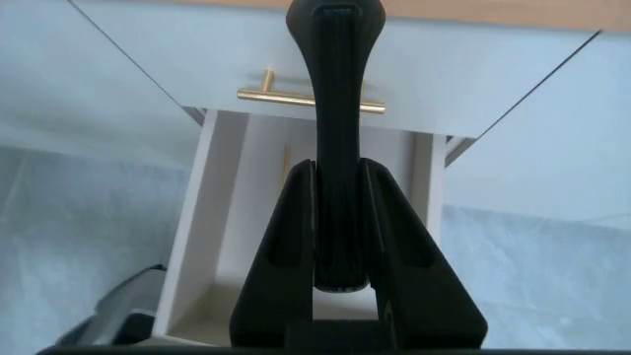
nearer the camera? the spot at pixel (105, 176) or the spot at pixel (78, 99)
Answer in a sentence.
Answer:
It looks like the spot at pixel (78, 99) is nearer.
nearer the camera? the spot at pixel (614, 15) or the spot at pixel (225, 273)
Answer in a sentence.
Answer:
It looks like the spot at pixel (614, 15) is nearer.
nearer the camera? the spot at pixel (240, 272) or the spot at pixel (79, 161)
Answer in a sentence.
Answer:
It looks like the spot at pixel (240, 272) is nearer.
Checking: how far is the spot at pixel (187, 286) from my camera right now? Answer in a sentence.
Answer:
I'd say 46.7 cm.
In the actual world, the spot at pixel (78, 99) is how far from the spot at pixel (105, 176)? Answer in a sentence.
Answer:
It comes to 68.8 cm.
